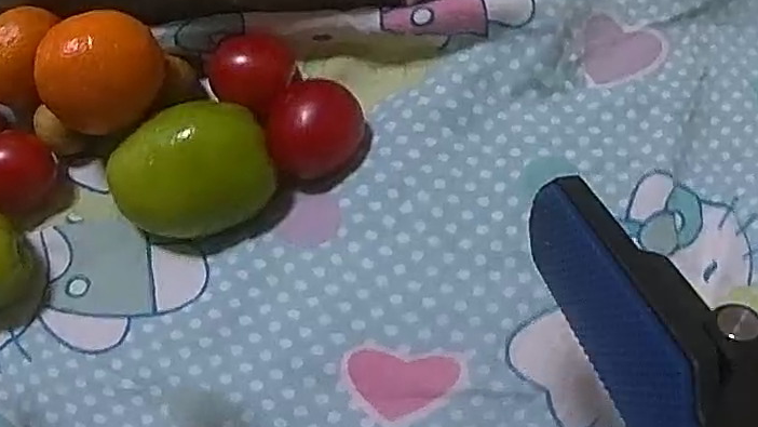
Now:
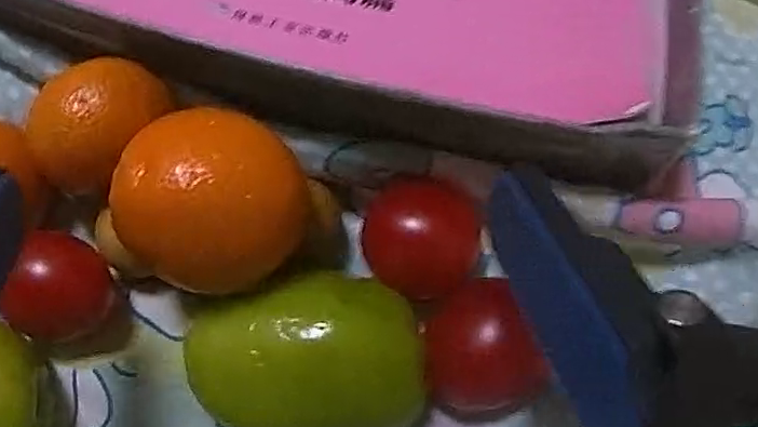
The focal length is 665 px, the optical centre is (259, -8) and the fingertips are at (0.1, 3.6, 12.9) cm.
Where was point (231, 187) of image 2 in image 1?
[105, 42]
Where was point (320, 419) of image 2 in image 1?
[205, 196]
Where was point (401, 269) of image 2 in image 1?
[239, 91]
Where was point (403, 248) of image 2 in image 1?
[238, 78]
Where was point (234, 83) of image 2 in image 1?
[104, 1]
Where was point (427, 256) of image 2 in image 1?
[254, 77]
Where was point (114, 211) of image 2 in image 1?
[42, 96]
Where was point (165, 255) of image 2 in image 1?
[75, 105]
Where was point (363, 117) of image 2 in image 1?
out of view
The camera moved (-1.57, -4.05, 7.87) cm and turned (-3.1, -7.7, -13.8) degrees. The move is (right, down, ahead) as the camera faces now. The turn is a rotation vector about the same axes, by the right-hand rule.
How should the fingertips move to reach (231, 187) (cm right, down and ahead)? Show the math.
Same point in image 1: (105, 42)
Lens distortion: small
Without the rotation = (105, 42) rotated by (3.1, 7.7, 13.8) degrees = (193, -21)
Parallax in y = -21 - 187 = -208 px
Pixels from centre = -21 - (-8) = -13 px
Depth = (focal length * move down - pixels from centre * move ahead) / parallax = (665 * (-4.05) - (-13) * 7.87) / (-208) = (-2693.25 - (-102.31)) / (-208) = -2590.94 / (-208) = 12.5 cm
Right of the camera = (x - centre x) * depth / focal length = (231 - 259) * 12.5 / 665 = -0.5 cm
Down from the camera = (y - centre y) * depth / focal length = (187 - (-8)) * 12.5 / 665 = 3.7 cm
From the fingertips = (right, down, depth) - fingertips = (-0.5, 3.7, 12.5) - (0.1, 3.6, 12.9) = (-0.6, 0.1, -0.4) cm
Would closing now pinch that exact spot? yes
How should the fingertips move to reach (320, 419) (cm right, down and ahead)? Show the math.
Same point in image 1: (205, 196)
Lens distortion: too large to triangulate
Depth by eye: about 11.4 cm
Right of the camera: about 1.2 cm
Down from the camera: about 8.6 cm
From the fingertips = (right, down, depth) - fingertips = (1.2, 8.6, 11.4) - (0.1, 3.6, 12.9) = (1.1, 5.0, -1.5) cm
Would closing now pinch that exact spot? no
